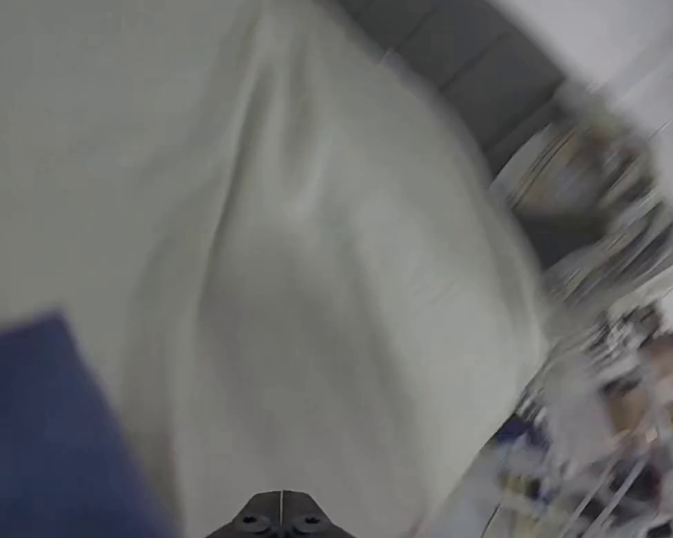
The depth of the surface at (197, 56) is 319 millimetres.
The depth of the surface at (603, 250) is 586 millimetres.
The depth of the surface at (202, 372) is 172 millimetres.
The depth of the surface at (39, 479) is 99 millimetres.
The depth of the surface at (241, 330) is 204 millimetres.
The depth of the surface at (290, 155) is 325 millimetres.
